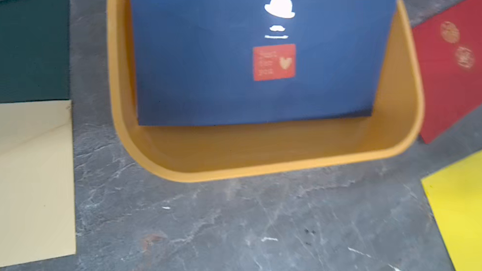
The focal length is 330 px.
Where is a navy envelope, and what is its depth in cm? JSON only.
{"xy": [204, 19], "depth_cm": 24.5}
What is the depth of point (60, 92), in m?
0.26
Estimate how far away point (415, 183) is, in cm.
33.9
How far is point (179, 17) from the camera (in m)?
0.24
